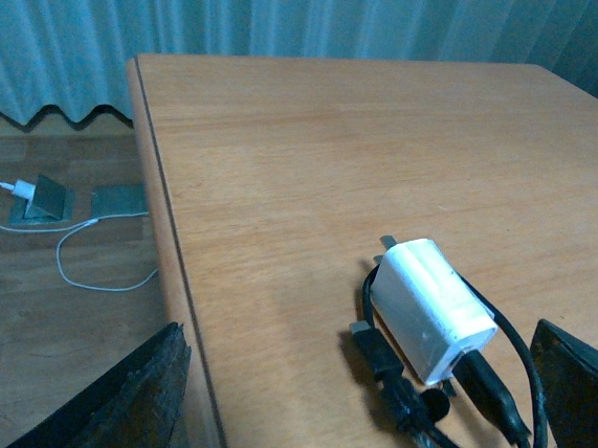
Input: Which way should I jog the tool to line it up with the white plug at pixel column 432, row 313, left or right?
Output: Right.
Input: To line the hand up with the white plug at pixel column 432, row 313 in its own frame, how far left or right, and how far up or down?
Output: 3.6 cm right, then 2.7 cm down.
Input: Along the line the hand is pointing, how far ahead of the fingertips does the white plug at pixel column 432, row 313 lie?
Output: About 4.8 cm.
